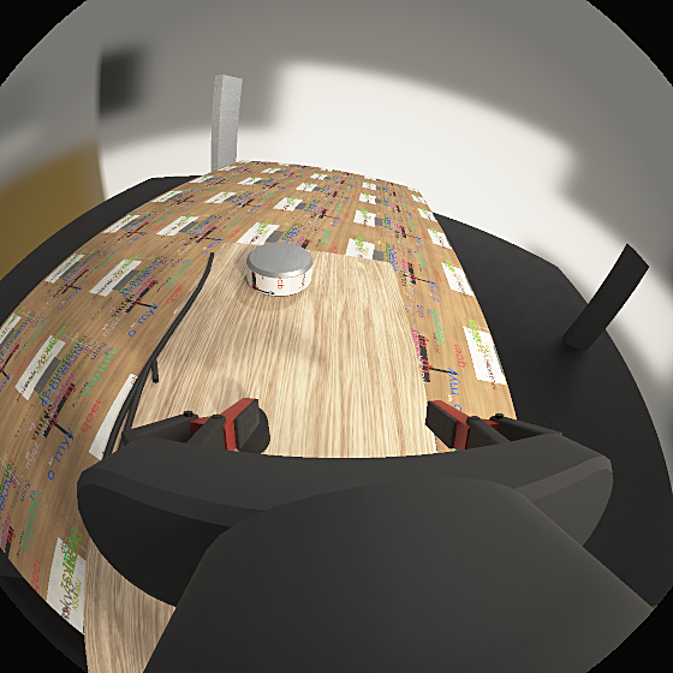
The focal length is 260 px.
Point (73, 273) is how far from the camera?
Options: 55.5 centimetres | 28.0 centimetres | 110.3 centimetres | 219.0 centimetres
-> 28.0 centimetres
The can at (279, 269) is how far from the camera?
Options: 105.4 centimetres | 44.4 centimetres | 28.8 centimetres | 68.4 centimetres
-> 28.8 centimetres
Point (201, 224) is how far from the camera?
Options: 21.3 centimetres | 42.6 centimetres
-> 42.6 centimetres
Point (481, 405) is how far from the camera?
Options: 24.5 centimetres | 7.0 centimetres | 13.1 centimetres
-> 24.5 centimetres
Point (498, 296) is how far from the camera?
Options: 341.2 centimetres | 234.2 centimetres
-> 234.2 centimetres
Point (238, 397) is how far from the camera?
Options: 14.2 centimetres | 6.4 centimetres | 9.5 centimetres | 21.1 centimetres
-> 21.1 centimetres
